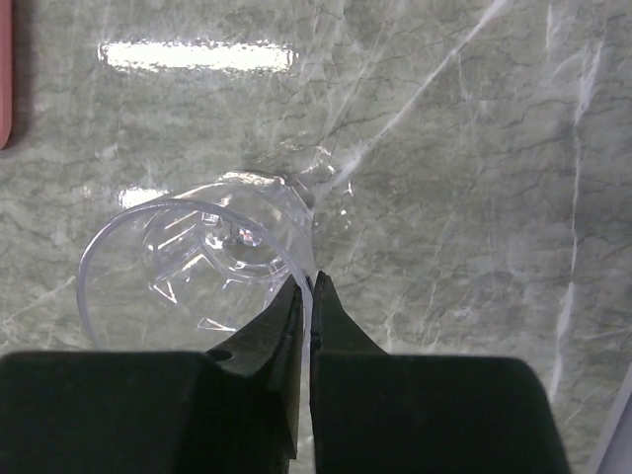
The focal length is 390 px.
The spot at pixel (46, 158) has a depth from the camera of 235 millimetres.
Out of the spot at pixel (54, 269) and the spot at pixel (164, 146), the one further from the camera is the spot at pixel (54, 269).
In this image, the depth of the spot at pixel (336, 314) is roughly 101 millimetres.
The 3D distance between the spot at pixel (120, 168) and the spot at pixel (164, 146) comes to 34 millimetres.
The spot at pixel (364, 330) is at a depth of 230 millimetres.
